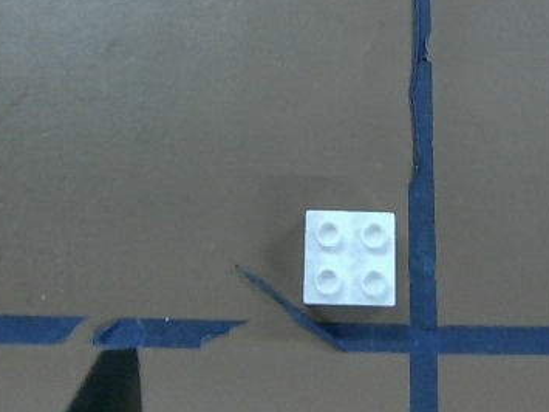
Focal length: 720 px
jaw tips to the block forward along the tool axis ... 0.09 metres.
